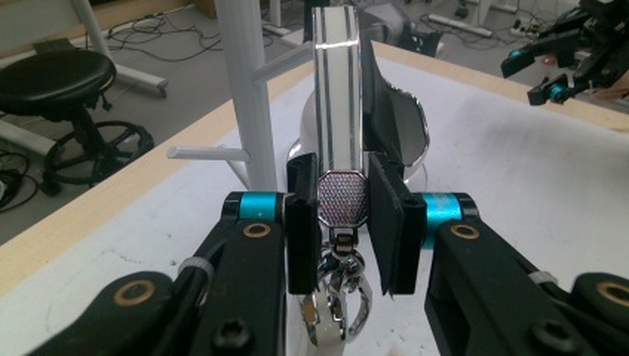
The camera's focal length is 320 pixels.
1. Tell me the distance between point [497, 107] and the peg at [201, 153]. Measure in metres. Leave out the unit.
0.493
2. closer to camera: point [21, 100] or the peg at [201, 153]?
peg at [201, 153]
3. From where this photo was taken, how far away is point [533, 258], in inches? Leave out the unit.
12.4
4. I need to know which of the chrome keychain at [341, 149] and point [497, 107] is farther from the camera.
point [497, 107]
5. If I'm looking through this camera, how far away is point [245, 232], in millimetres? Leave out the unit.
73
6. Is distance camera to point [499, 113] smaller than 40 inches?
Yes.
